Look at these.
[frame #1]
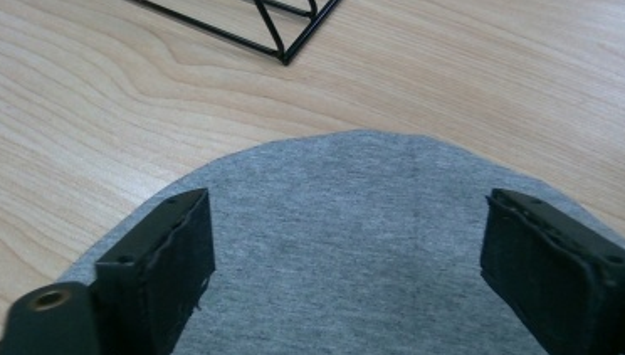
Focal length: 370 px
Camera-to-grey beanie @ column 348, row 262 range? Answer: approx. 0.133 m
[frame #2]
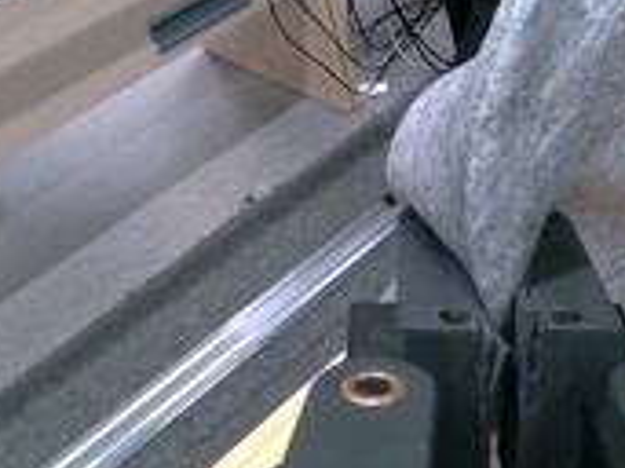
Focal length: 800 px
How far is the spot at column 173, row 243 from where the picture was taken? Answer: approx. 1.570 m
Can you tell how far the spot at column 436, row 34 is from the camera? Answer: approx. 1.940 m
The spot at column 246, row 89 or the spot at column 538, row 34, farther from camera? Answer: the spot at column 246, row 89
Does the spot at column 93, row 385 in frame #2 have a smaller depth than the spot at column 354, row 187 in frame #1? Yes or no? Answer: no
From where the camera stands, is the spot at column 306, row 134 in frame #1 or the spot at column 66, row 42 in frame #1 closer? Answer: the spot at column 306, row 134 in frame #1
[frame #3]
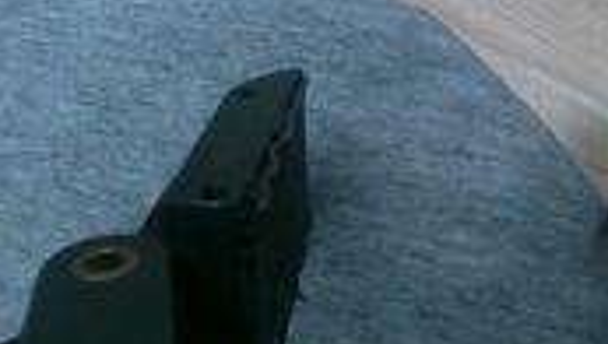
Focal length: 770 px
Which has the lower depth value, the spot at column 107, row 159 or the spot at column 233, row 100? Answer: the spot at column 233, row 100
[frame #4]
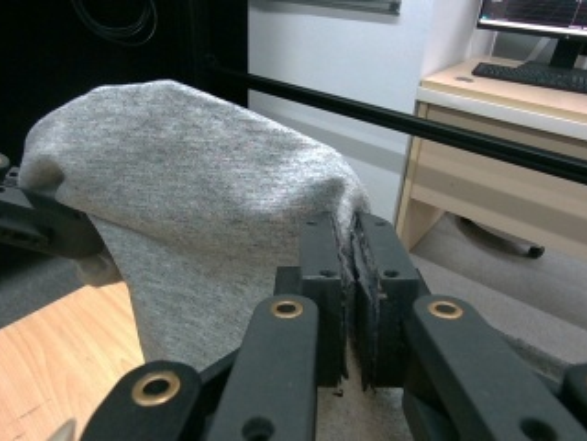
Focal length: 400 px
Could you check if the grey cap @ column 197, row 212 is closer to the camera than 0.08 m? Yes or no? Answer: no
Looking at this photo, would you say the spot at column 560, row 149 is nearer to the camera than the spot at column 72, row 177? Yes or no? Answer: no
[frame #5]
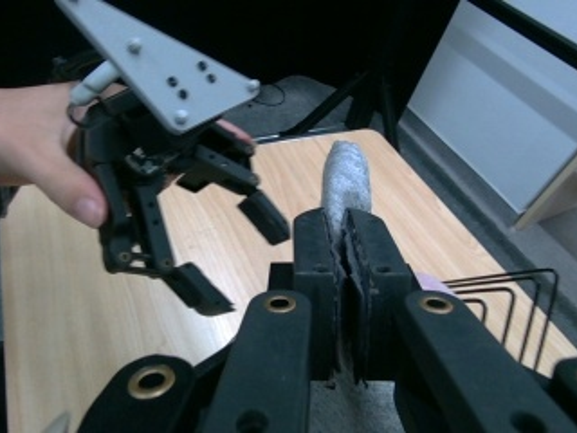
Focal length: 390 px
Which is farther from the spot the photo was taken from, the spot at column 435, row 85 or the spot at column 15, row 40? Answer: the spot at column 435, row 85
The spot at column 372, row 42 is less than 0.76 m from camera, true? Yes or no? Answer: no
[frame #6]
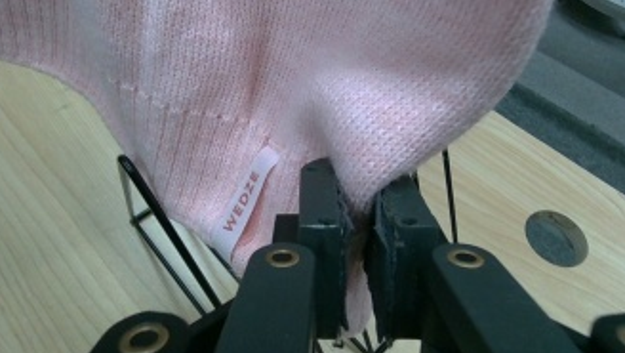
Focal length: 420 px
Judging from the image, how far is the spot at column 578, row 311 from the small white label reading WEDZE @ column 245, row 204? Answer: approx. 0.273 m
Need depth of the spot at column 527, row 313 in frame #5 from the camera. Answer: approx. 0.508 m
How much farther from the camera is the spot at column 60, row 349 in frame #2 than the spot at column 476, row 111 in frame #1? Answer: 1.259 m
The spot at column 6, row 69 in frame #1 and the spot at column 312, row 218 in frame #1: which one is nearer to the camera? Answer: the spot at column 312, row 218 in frame #1
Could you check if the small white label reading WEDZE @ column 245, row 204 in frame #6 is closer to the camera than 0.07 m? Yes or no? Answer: no
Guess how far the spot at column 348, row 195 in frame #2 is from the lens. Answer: approx. 1.561 m
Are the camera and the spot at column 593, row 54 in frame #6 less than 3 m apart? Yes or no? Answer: yes
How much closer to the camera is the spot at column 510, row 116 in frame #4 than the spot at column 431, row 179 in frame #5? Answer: 0.569 m
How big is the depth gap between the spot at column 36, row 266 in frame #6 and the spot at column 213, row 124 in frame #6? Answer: approx. 0.146 m
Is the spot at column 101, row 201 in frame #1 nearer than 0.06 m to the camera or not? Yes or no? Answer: no
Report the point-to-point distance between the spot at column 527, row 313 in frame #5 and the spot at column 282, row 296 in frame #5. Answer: approx. 0.554 m
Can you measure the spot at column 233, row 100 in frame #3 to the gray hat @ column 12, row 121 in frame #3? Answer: approx. 0.052 m
